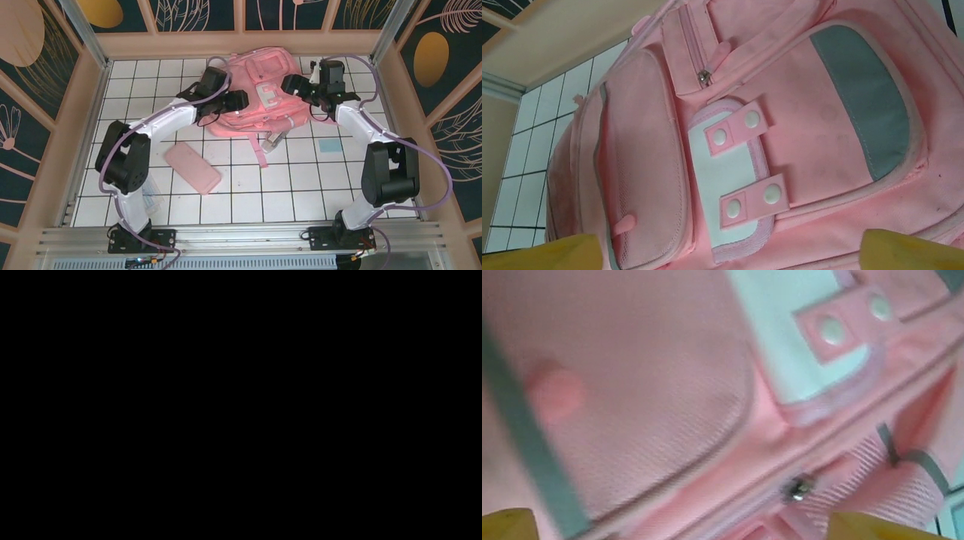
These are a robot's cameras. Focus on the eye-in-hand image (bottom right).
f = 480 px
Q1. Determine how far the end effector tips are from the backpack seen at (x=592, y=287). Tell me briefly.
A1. 9.2 centimetres from the fingertips.

